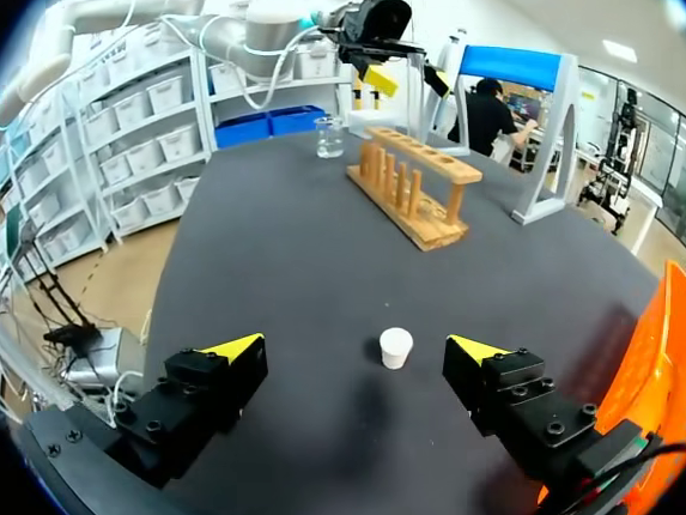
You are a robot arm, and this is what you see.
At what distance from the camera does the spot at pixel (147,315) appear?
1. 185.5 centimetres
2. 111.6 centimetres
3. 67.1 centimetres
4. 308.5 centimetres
2

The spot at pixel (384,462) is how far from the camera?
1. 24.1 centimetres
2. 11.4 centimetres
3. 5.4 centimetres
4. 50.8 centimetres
2

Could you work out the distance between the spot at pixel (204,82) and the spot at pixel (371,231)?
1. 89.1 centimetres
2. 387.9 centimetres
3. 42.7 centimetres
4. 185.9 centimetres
4

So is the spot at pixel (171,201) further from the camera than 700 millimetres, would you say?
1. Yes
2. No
1

